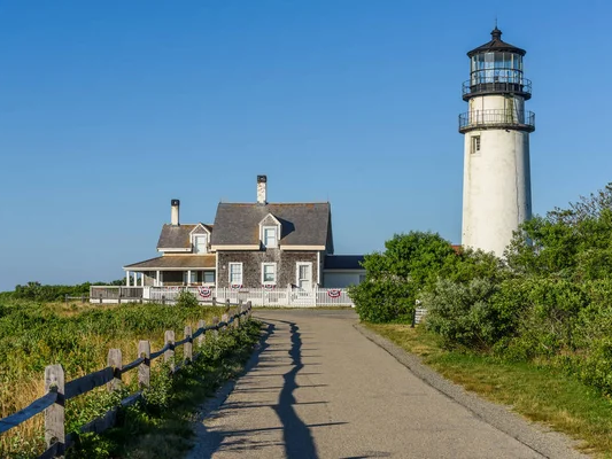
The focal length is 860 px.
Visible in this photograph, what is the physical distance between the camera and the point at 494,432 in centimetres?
1065

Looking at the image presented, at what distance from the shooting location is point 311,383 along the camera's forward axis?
1511 centimetres

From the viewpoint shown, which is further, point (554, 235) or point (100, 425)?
point (554, 235)

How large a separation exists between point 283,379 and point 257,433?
5.36 meters

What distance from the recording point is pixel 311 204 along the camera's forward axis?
170ft

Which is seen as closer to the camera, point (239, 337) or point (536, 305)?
point (536, 305)

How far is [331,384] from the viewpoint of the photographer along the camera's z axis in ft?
49.1

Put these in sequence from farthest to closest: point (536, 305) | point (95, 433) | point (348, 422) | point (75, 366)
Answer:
1. point (536, 305)
2. point (75, 366)
3. point (348, 422)
4. point (95, 433)

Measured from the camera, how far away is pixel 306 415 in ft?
38.0

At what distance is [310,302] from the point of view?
154 feet

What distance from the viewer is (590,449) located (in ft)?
31.9

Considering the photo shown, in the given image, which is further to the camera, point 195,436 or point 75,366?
point 75,366

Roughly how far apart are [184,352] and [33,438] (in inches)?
289

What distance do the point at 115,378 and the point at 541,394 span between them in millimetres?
6958

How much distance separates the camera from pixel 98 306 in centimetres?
4538

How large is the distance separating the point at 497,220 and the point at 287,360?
18.4 m

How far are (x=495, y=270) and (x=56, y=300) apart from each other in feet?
118

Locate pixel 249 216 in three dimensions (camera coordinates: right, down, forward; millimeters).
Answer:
(-3336, -783, 51322)

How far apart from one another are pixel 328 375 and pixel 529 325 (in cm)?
495

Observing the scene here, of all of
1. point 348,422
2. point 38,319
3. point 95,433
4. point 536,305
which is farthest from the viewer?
point 38,319

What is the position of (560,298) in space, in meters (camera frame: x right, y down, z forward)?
(5.14, 1.40, 17.38)

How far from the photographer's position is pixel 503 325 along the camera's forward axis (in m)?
19.4

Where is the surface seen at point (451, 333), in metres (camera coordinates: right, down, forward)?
(3.39, 2.42, 20.09)
